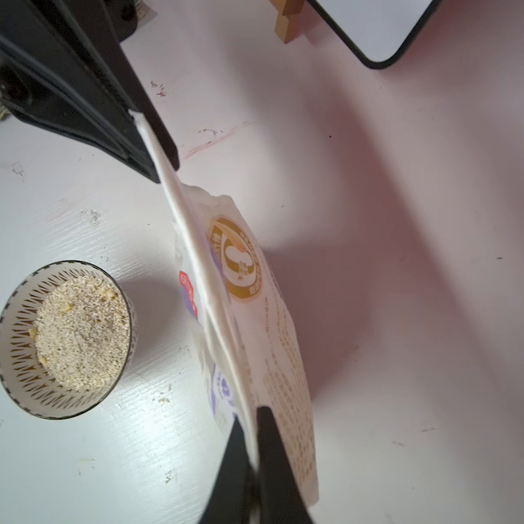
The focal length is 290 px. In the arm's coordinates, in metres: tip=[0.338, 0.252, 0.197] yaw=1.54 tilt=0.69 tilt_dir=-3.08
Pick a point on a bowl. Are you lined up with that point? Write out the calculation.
Bowl: pixel (16, 335)
Spot straight below the gripper: (265, 362)
Offset right in the picture ~ -0.209 m
Offset up in the picture ~ 0.021 m
Picture right, in the arm's axes = (cos(yaw), sin(yaw)) = (cos(1.54), sin(1.54)) = (0.031, 1.000)
Picture up, in the arm's axes = (-sin(yaw), cos(yaw)) = (-1.000, 0.031)
Move = offset right * picture right + offset up * picture up = -0.209 * (0.031, 1.000) + 0.021 * (-1.000, 0.031) = (-0.027, -0.208) m
New position = tip + move = (0.338, 0.252) + (-0.027, -0.208) = (0.311, 0.044) m
Distance to move = sqrt((-0.027)**2 + (-0.208)**2) = 0.210 m
Lined up (within 0.02 m)? 0.210 >= 0.02, so no
